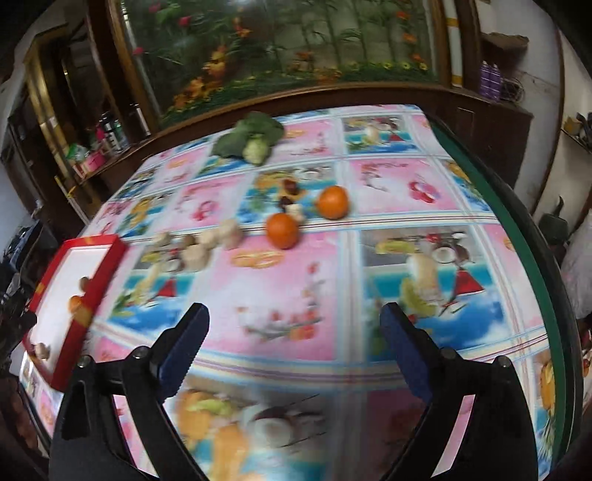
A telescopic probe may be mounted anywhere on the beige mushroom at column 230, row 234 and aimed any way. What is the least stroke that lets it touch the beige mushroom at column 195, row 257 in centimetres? 1.8
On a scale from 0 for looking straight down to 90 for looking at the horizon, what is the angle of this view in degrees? 45
